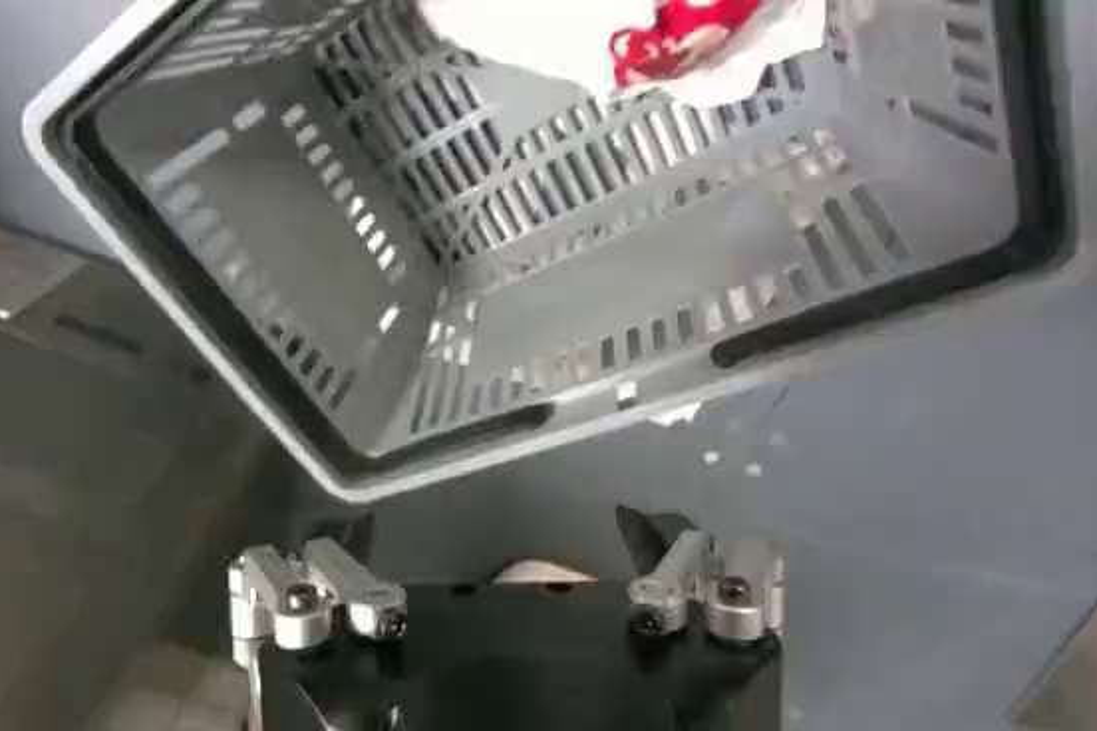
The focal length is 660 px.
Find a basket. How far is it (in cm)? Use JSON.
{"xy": [473, 263], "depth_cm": 60.2}
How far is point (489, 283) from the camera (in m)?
0.57
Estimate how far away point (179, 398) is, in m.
0.60
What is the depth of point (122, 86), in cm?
35.0
